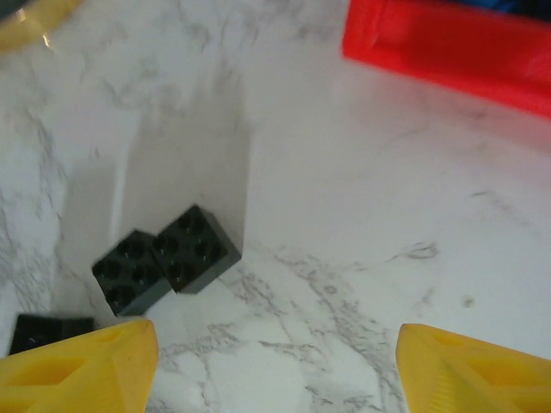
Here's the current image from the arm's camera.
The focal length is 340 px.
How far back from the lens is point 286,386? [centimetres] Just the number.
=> 15.1
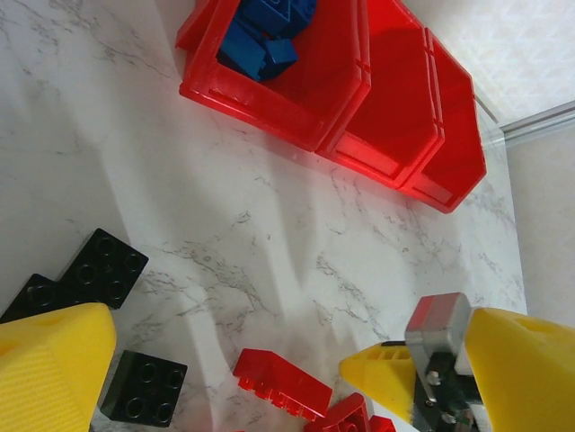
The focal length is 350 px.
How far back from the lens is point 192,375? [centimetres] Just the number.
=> 21.6
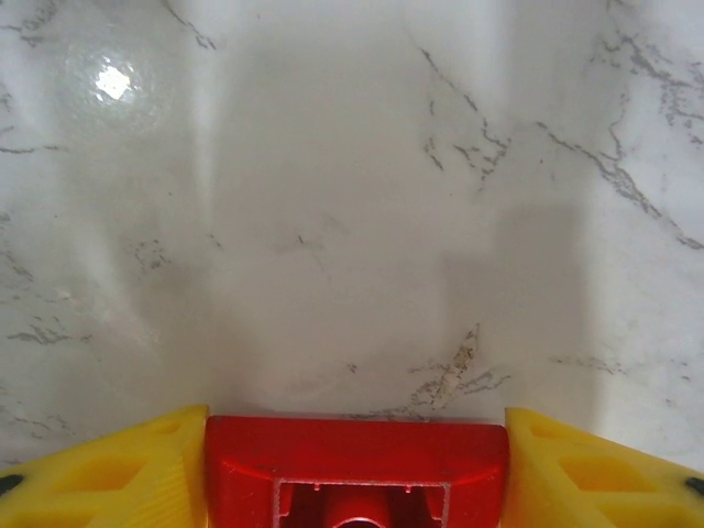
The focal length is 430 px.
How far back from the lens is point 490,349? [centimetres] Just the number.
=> 9.6
